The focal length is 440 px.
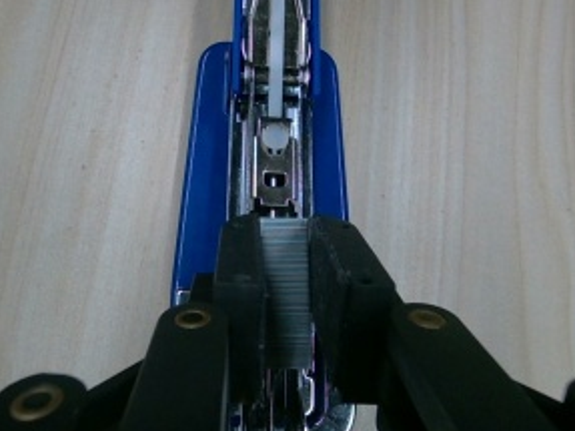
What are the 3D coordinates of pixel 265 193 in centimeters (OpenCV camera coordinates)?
(-0.5, -0.5, 10.2)

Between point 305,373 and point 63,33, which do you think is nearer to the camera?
point 305,373

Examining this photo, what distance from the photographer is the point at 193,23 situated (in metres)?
0.161

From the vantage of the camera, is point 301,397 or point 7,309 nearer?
point 301,397

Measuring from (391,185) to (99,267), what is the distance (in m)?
0.104

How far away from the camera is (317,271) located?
0.091m

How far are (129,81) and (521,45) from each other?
0.498 feet

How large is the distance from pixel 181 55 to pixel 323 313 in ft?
0.379

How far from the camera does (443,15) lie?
178 millimetres

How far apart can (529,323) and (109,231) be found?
14.6cm

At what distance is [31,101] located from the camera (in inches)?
5.71

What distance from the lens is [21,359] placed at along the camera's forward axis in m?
0.128

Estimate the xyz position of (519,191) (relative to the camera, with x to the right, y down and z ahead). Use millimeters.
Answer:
(84, -9, 166)

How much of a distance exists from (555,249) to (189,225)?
130mm

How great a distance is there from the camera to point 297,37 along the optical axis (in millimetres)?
131

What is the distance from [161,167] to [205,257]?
4.8cm

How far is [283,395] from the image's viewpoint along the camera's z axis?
3.65 inches

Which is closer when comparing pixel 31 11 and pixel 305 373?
pixel 305 373

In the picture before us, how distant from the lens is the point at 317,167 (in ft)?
0.479

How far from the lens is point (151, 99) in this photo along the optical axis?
0.498ft

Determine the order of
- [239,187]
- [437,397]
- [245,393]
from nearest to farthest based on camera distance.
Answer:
[437,397], [245,393], [239,187]

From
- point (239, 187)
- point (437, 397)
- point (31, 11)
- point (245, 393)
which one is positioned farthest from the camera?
point (31, 11)

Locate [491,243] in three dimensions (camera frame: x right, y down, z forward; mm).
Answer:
(71, 10, 160)
